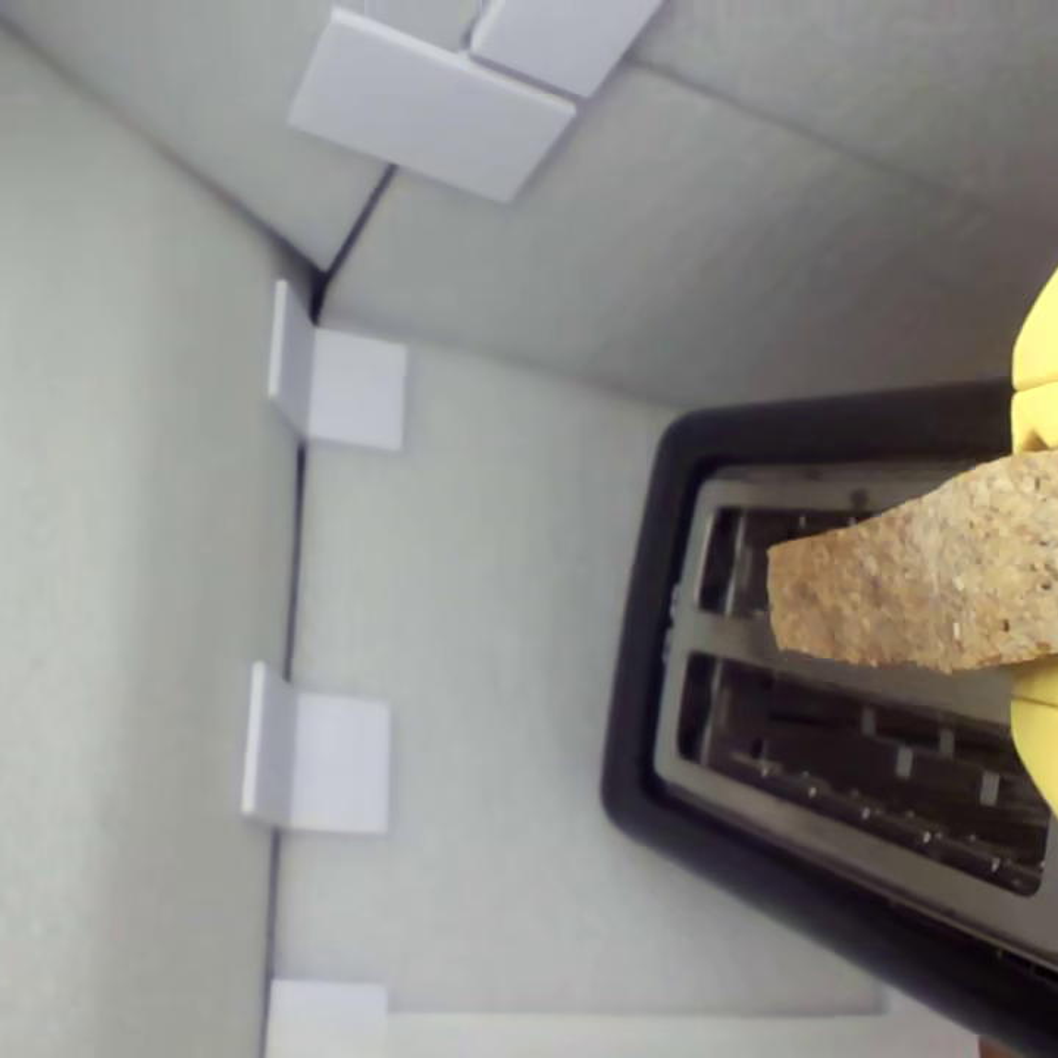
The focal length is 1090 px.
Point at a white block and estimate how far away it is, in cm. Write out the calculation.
Pixel: (396, 97)
Edges: (310, 64), (545, 154)
Size in the image = √((545 - 310)² + (154 - 64)²) = 252 px
Physical size ≈ 11.1 cm
Distance = focal length × physical size / size in the image = 1090 × 11.1 / 252 = 48.0 cm
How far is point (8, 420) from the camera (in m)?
0.429
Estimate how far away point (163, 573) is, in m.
0.487
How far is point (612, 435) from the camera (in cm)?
70.2
